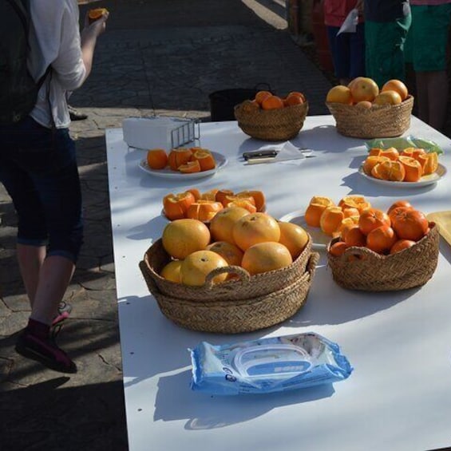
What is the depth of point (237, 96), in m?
4.316
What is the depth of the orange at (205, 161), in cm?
288.1
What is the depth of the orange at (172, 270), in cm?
187.0
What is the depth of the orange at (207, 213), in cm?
232.8
